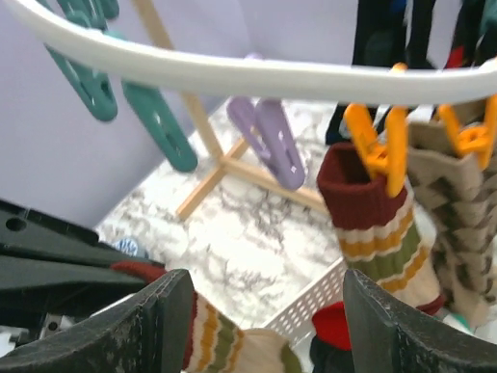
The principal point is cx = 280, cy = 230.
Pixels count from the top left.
how far away is the striped sock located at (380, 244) from the gripper's fingertips in x, y and z? use centimeters and camera axes x right, y down, z forward, measuring from the fingertips.
Answer:
[7.2, -1.0, 9.9]
